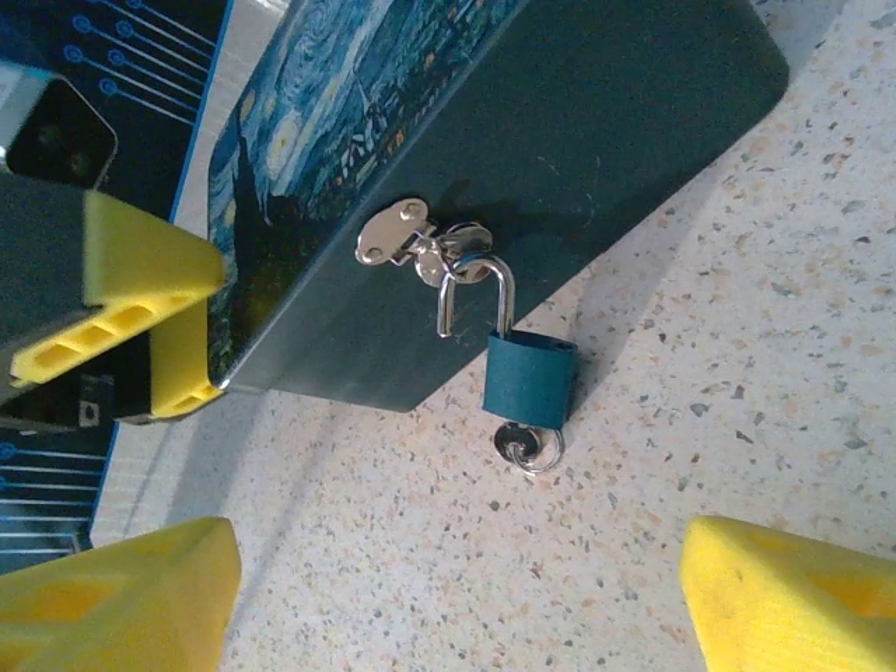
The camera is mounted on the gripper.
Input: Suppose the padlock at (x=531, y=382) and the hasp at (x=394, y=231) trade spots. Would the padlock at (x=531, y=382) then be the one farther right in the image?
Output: No
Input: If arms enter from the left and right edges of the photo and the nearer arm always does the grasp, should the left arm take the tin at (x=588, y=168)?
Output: No
